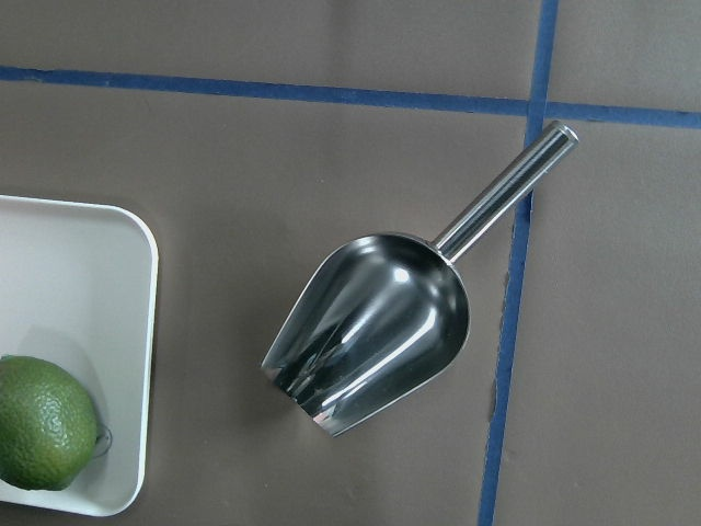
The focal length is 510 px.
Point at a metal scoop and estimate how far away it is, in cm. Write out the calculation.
Position in the image: (378, 322)
Edges: (297, 401), (569, 129)
Apparent size = √((569 − 297)² + (401 − 129)²) = 385 px
True size ≈ 23.3 cm
Depth = focal length × true size ÷ apparent size = 510 × 23.3 ÷ 385 = 30.9 cm
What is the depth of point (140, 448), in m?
0.360
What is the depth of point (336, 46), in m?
0.330
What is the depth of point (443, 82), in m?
0.325
